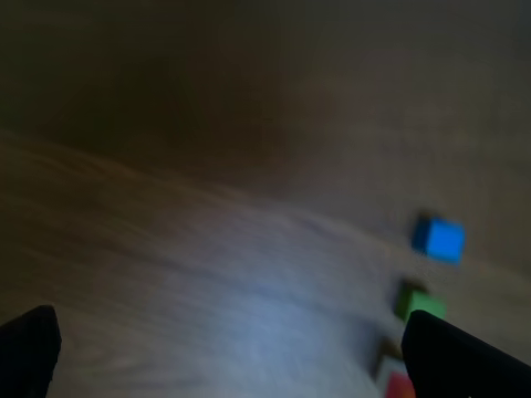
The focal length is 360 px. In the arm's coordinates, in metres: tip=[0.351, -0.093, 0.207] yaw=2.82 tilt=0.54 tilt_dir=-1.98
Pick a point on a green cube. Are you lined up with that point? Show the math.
Green cube: at (420, 301)
Going straight down, the gripper lands at: (230, 258)
Error right in the image ≈ 0.158 m
Error up in the image ≈ -0.032 m
Image right, in the arm's axes = (cos(yaw), sin(yaw)) = (cos(2.82), sin(2.82)) = (-0.949, 0.316)
Image up, in the arm's axes = (-sin(yaw), cos(yaw)) = (-0.316, -0.949)
Move = error right · image right + error up · image up = 0.158 · (-0.949, 0.316) + (-0.032) · (-0.316, -0.949) = (-0.140, 0.080) m
New position = tip + move = (0.351, -0.093) + (-0.140, 0.080) = (0.211, -0.013) m
Distance to move = √((-0.140)² + 0.080²) = 0.161 m
Lined up (within 0.02 m)? 0.161 ≥ 0.02, so no
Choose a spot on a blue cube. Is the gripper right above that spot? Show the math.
Blue cube: at (438, 239)
Going straight down, the gripper lands at: (230, 258)
Error right in the image ≈ 0.164 m
Error up in the image ≈ 0.020 m
Image right, in the arm's axes = (cos(yaw), sin(yaw)) = (cos(2.82), sin(2.82)) = (-0.949, 0.316)
Image up, in the arm's axes = (-sin(yaw), cos(yaw)) = (-0.316, -0.949)
Move = error right · image right + error up · image up = 0.164 · (-0.949, 0.316) + 0.020 · (-0.316, -0.949) = (-0.162, 0.033) m
New position = tip + move = (0.351, -0.093) + (-0.162, 0.033) = (0.189, -0.060) m
Distance to move = √((-0.162)² + 0.033²) = 0.165 m
Lined up (within 0.02 m)? 0.165 ≥ 0.02, so no
